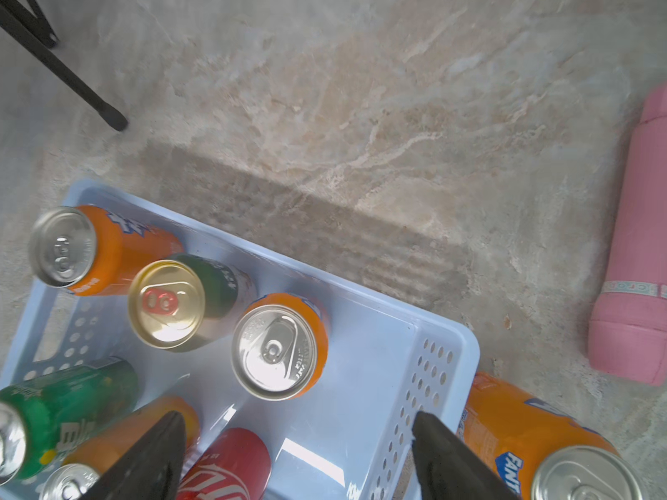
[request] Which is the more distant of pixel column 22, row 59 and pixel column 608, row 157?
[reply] Pixel column 22, row 59.
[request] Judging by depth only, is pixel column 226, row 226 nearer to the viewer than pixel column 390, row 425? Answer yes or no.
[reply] No.
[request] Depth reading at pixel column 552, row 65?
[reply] 31.0 cm.
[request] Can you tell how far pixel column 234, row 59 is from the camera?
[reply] 32.6 cm.
